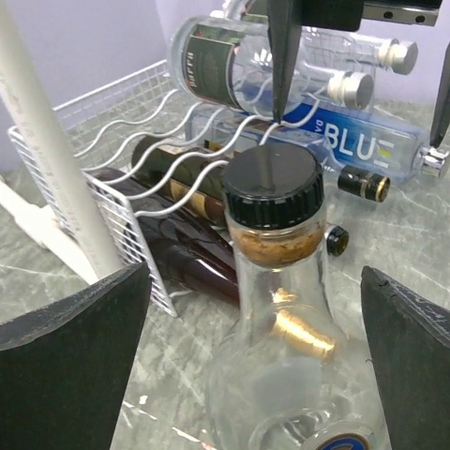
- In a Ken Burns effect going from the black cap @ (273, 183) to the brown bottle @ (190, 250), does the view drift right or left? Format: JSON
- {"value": "left"}
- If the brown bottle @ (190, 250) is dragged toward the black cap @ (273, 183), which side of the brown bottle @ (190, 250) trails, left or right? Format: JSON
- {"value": "left"}
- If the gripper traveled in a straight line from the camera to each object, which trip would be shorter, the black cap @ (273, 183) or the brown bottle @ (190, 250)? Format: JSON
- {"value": "the black cap"}
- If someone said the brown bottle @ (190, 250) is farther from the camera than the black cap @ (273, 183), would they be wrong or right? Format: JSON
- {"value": "right"}
